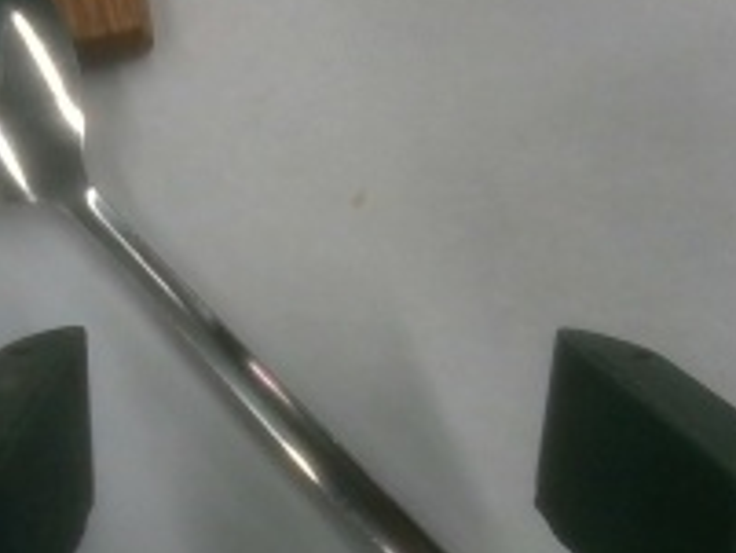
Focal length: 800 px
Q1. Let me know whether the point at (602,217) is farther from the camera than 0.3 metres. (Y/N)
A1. N.

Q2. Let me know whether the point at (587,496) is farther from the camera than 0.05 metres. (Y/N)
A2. Y.

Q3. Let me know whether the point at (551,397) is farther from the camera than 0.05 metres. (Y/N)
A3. Y.

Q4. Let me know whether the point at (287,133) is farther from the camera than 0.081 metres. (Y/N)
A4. Y.

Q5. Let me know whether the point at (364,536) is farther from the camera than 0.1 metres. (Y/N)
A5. Y.

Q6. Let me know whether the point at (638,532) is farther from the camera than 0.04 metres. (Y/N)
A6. Y.

